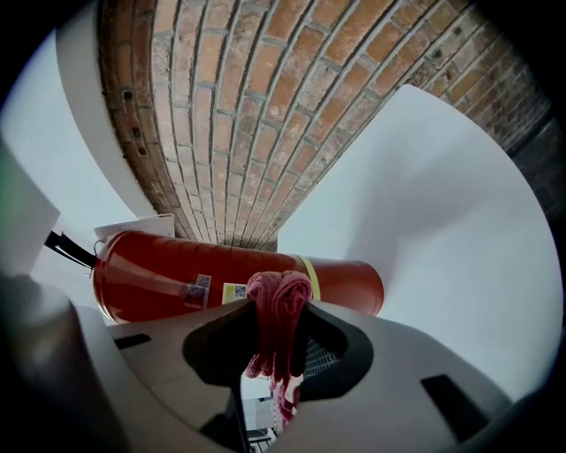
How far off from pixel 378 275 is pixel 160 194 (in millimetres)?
827

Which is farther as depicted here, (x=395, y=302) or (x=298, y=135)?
(x=298, y=135)

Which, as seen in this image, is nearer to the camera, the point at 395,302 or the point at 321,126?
the point at 395,302

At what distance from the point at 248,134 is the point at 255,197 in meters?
0.264

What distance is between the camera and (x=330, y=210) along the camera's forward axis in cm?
37.0

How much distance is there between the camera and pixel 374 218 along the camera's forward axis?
0.232 meters

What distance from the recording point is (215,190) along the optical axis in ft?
1.636

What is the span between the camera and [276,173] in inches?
16.86

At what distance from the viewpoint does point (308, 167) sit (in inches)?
15.73

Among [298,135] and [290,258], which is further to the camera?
[298,135]

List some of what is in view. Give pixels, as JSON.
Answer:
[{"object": "cloth", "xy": [279, 327]}, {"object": "yellow band", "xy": [309, 269]}]

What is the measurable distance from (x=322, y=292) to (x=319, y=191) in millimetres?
368

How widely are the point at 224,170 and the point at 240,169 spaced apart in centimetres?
5.6

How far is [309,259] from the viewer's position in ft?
0.599

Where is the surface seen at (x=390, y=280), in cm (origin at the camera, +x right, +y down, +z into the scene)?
(18.7, 7.7, 18.2)

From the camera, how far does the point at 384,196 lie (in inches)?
8.44

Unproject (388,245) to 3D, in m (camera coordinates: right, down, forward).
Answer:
(0.191, 0.020, 0.197)

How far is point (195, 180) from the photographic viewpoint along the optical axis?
0.440m
